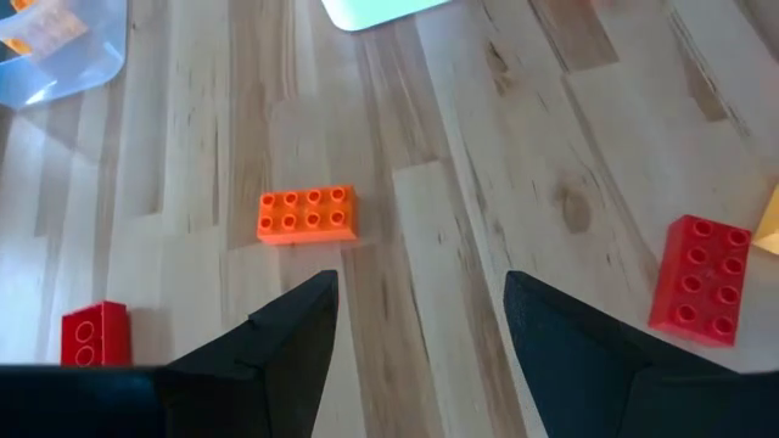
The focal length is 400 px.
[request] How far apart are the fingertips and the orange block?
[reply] 6.5 inches.
